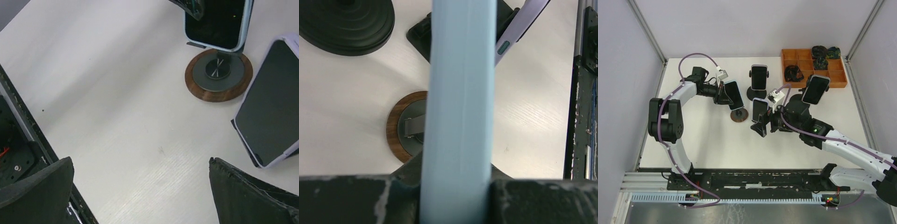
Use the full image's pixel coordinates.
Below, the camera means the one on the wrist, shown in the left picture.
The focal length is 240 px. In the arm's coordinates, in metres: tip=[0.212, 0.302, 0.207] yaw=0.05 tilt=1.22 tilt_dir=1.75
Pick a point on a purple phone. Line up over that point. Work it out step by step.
Purple phone: at (287, 100)
Where the gripper would land: (191, 190)
Offset right in the image ≈ 0.103 m
Offset up in the image ≈ 0.059 m
Image right, in the arm's axes = (cos(yaw), sin(yaw)) = (cos(0.05), sin(0.05)) = (0.999, 0.050)
Image up, in the arm's axes = (-sin(yaw), cos(yaw)) = (-0.050, 0.999)
Move = offset right × image right + offset up × image up = 0.103 × (0.999, 0.050) + 0.059 × (-0.050, 0.999) = (0.100, 0.064) m
Goal = tip + move = (0.212, 0.302) + (0.100, 0.064) = (0.312, 0.366) m
Length of the move = √(0.100² + 0.064²) = 0.119 m
Already lined up (within 0.02 m)? 0.119 ≥ 0.02, so no
